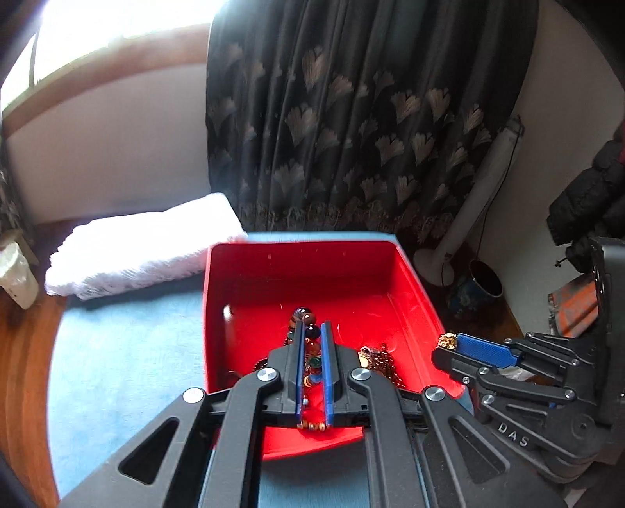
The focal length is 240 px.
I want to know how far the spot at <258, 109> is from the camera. 60.1 cm
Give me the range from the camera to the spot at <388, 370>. 24.1 cm
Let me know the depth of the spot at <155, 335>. 23.6 cm
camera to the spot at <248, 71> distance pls 52.6 cm
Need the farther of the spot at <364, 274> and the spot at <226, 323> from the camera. The spot at <364, 274>
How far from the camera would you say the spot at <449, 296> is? 105.2 cm
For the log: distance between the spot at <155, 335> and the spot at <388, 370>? 27.6 cm
